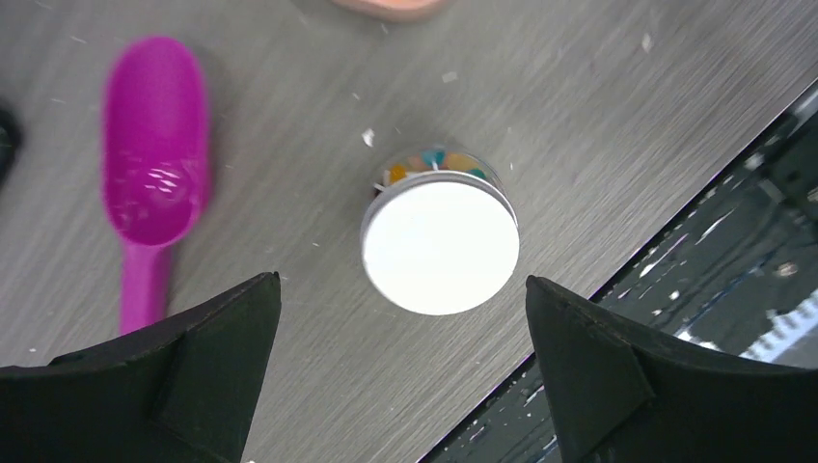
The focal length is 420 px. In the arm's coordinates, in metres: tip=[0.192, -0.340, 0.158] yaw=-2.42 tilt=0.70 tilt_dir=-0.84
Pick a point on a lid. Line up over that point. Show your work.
Lid: pixel (441, 235)
Going straight down, the gripper lands at: (405, 246)
Error right in the image ~ 0.018 m
Error up in the image ~ 0.005 m
Image right, in the arm's axes = (cos(yaw), sin(yaw)) = (cos(-2.42), sin(-2.42)) = (-0.751, -0.661)
Image up, in the arm's axes = (-sin(yaw), cos(yaw)) = (0.661, -0.751)
Move = error right * image right + error up * image up = 0.018 * (-0.751, -0.661) + 0.005 * (0.661, -0.751) = (-0.010, -0.016) m
New position = tip + move = (0.192, -0.340) + (-0.010, -0.016) = (0.182, -0.356) m
Distance to move = sqrt((-0.010)**2 + (-0.016)**2) = 0.019 m
Already lined up (within 0.02 m)? 0.019 < 0.02, so yes
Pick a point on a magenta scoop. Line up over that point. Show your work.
Magenta scoop: pixel (157, 130)
Going straight down, the gripper lands at: (405, 246)
Error right in the image ~ -0.153 m
Error up in the image ~ 0.062 m
Image right, in the arm's axes = (cos(yaw), sin(yaw)) = (cos(-2.42), sin(-2.42)) = (-0.751, -0.661)
Image up, in the arm's axes = (-sin(yaw), cos(yaw)) = (0.661, -0.751)
Move = error right * image right + error up * image up = -0.153 * (-0.751, -0.661) + 0.062 * (0.661, -0.751) = (0.156, 0.055) m
New position = tip + move = (0.192, -0.340) + (0.156, 0.055) = (0.348, -0.285) m
Distance to move = sqrt(0.156**2 + 0.055**2) = 0.165 m
Already lined up (within 0.02 m)? 0.165 >= 0.02, so no
